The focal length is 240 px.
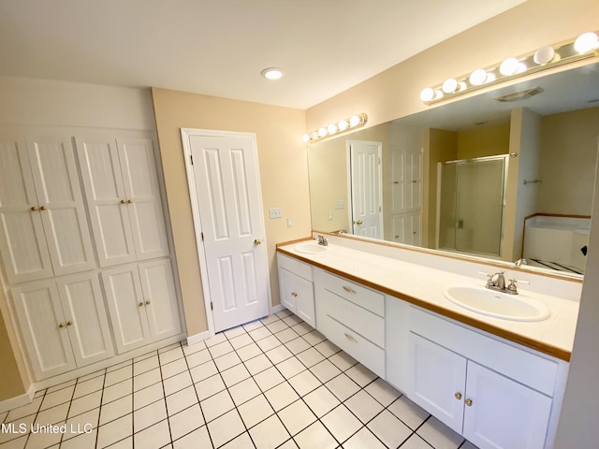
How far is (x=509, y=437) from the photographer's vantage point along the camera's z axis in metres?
1.06

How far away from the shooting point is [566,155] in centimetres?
119

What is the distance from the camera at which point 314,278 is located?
7.16 feet

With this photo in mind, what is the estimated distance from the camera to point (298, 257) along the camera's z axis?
233 cm

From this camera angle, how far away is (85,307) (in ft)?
6.45

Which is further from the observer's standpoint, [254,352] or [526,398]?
[254,352]

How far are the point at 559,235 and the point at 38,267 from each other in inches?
134

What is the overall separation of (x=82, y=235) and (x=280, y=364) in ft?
6.26

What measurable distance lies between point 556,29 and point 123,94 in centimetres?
280

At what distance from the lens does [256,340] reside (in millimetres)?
2324

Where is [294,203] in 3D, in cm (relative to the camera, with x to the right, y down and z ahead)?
(-6, -25, 278)

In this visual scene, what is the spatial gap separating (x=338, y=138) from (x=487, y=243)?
160cm

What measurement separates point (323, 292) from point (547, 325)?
1373 mm

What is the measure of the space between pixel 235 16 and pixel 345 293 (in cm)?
183

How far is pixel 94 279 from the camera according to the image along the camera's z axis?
6.48 ft

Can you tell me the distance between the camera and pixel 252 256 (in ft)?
8.43

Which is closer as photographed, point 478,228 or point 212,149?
point 478,228

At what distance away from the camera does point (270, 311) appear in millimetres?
2750

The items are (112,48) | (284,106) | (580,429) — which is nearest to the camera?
(580,429)

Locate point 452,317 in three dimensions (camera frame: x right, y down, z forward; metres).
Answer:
(0.75, 0.45, 1.16)

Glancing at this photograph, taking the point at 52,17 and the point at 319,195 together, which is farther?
the point at 319,195

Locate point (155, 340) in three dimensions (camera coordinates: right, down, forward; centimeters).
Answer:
(-136, 111, 226)

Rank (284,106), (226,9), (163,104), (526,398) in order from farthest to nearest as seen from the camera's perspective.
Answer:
(284,106) → (163,104) → (226,9) → (526,398)
